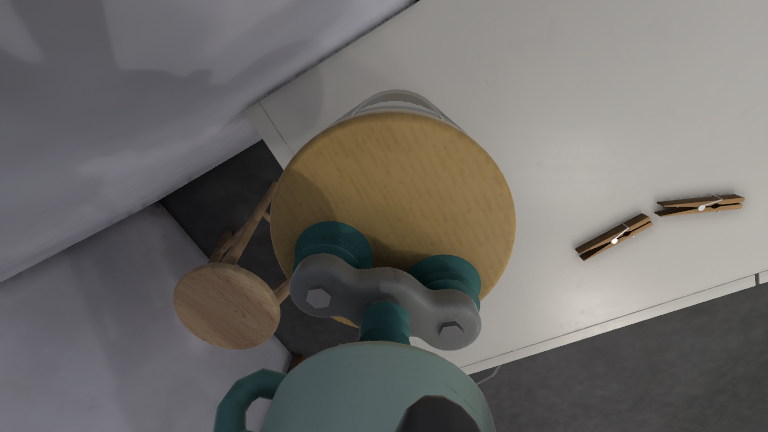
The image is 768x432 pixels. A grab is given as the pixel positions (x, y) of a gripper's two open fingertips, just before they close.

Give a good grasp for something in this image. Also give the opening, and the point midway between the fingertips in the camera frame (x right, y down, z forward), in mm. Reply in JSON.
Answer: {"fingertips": [[603, 224], [616, 247]], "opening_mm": 34, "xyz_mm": [237, 21, 326]}

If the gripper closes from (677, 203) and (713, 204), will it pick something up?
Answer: No

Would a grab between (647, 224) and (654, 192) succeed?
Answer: No

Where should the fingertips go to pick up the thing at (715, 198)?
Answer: [[690, 219], [700, 187]]

